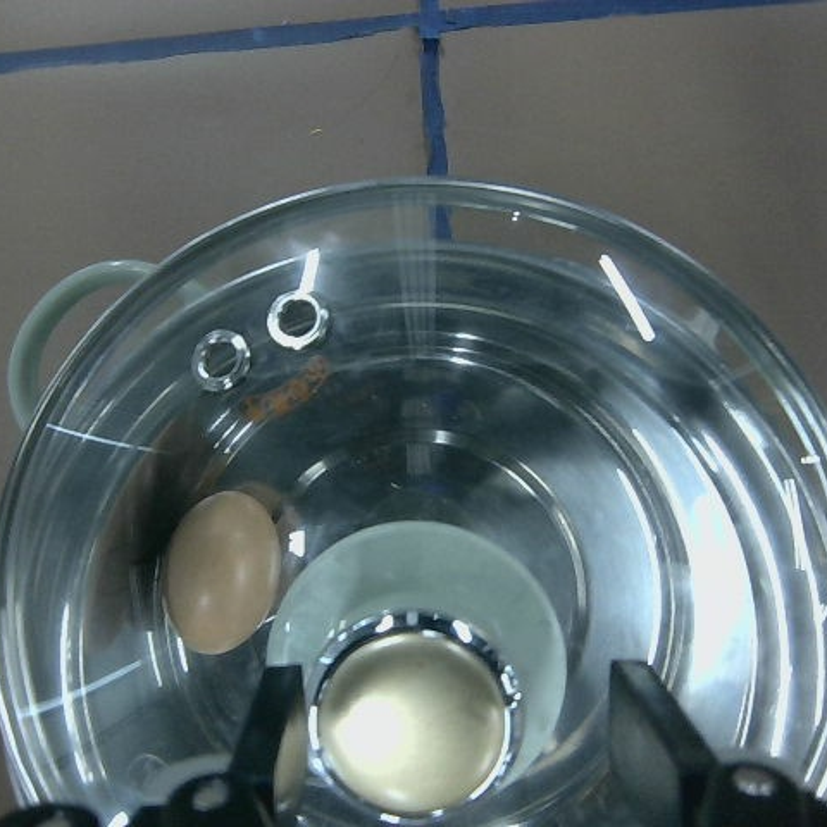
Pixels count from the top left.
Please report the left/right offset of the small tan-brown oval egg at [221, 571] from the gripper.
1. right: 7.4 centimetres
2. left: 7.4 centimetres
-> 2. left: 7.4 centimetres
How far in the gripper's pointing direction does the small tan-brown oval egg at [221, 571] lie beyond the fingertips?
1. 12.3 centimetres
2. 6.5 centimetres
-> 1. 12.3 centimetres
